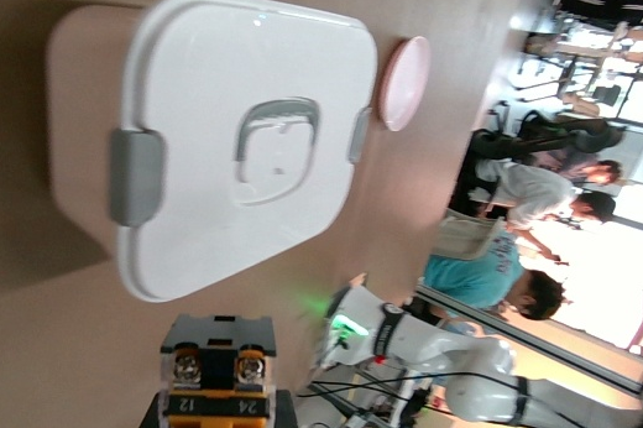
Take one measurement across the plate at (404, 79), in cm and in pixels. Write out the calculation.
Real size ≈ 17.6 cm
Opposite edges: (388, 129), (419, 36)
Apparent size = √((419 − 388)² + (129 − 36)²) = 98 px
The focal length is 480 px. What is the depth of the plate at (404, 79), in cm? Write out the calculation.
Distance from the camera = focal length × real size ÷ apparent size = 480 × 17.6 ÷ 98 = 86.2 cm
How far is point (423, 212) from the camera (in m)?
1.383
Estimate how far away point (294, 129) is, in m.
0.431
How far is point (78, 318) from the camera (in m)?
0.523
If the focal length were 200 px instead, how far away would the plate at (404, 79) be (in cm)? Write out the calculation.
Distance from the camera = focal length × real size ÷ apparent size = 200 × 17.6 ÷ 98 = 35.9 cm
